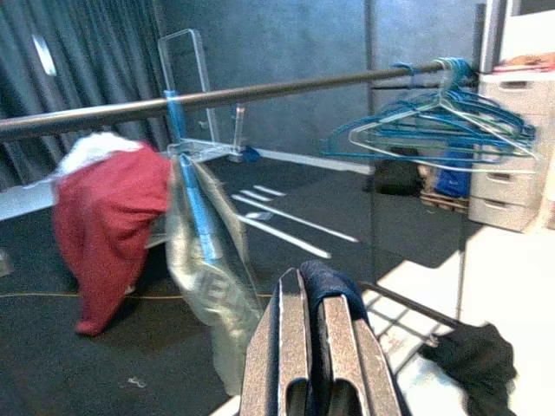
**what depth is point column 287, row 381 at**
Around 6.8 cm.

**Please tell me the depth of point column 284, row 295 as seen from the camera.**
Around 8.3 cm.

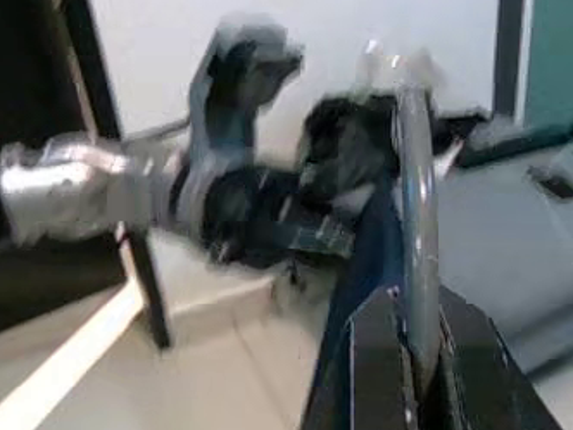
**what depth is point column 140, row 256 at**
Around 132.9 cm.

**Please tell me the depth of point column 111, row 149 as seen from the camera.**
Around 44.2 cm.

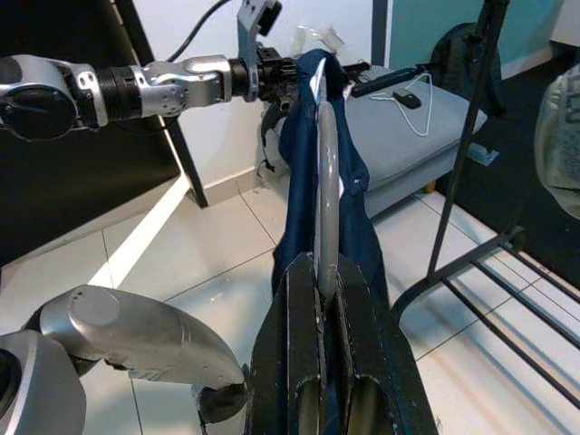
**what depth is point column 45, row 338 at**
Around 31.3 cm.

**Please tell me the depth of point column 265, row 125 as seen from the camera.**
Around 122.0 cm.

